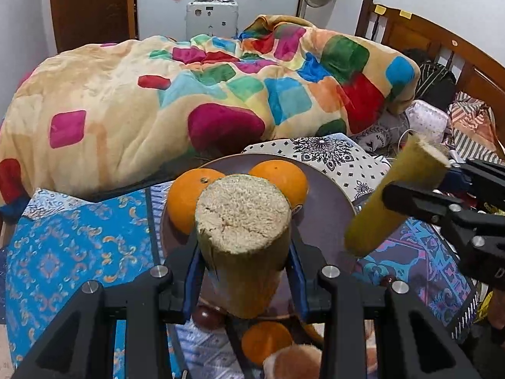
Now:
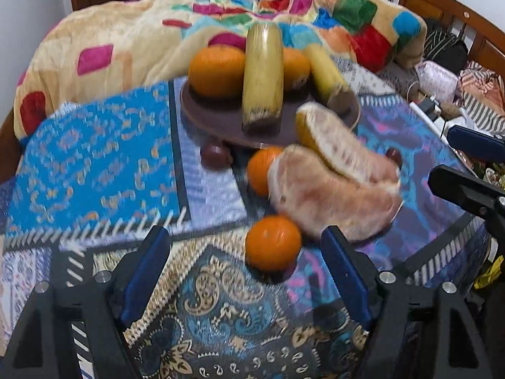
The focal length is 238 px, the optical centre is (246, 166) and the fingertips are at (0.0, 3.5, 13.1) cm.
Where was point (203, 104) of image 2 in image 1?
[186, 243]
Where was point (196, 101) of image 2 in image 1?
[178, 240]
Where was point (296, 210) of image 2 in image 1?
out of view
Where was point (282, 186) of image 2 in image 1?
[278, 375]
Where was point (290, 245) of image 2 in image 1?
out of view
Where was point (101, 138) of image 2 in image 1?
[83, 274]
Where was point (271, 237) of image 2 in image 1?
out of view
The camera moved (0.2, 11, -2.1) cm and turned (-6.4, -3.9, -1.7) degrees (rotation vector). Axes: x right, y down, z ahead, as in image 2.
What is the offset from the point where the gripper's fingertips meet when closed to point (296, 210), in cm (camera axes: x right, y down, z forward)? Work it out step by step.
Same point in image 1: out of view, so can't triangulate
Estimated depth ~ 13.9 cm
Right of the camera = (x - centre x) * depth / focal length = (296 - 246) * 13.9 / 238 = 2.9 cm
Down from the camera = (y - centre y) * depth / focal length = (210 - 166) * 13.9 / 238 = 2.6 cm
Offset = (right, down, depth) - fingertips = (2.9, 2.6, 13.9) - (0.0, 3.5, 13.1) = (2.9, -0.9, 0.8) cm
Would closing now pinch that exact spot? maybe
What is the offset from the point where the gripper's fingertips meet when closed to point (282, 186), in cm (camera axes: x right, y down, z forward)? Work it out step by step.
Same point in image 1: (278, 375)
Lens distortion: too large to triangulate
Estimated depth ~ 13.9 cm
Right of the camera = (x - centre x) * depth / focal length = (282 - 246) * 13.9 / 238 = 2.1 cm
Down from the camera = (y - centre y) * depth / focal length = (186 - 166) * 13.9 / 238 = 1.2 cm
Offset = (right, down, depth) - fingertips = (2.1, 1.2, 13.9) - (0.0, 3.5, 13.1) = (2.1, -2.3, 0.8) cm
Would closing now pinch that exact spot? no
